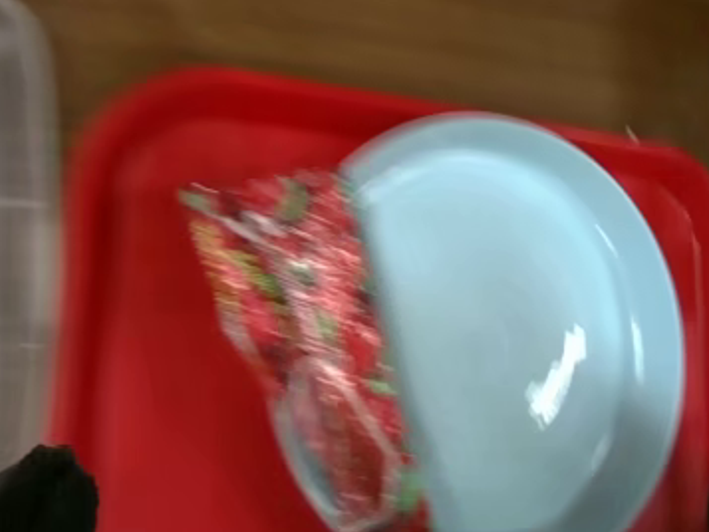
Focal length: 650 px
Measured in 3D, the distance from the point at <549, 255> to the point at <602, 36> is 12.3 centimetres.
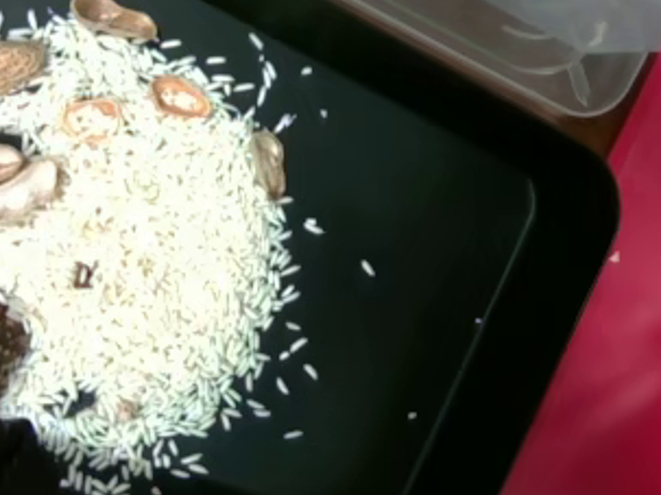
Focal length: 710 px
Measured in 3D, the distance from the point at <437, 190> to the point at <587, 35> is 7.7 centimetres.
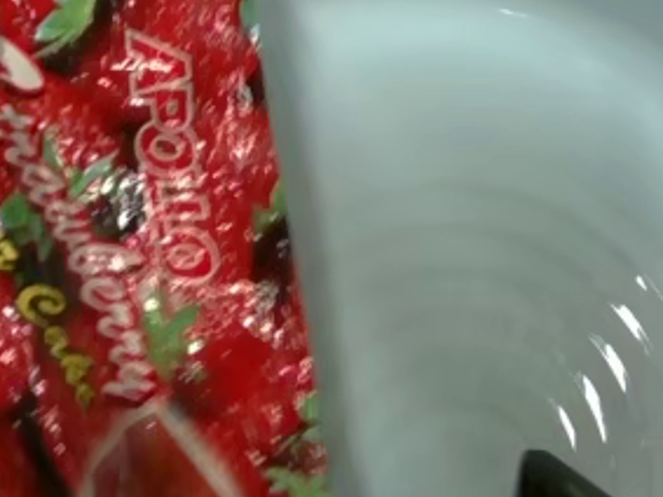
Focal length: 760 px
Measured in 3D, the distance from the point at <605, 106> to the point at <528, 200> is 2.2 centimetres.
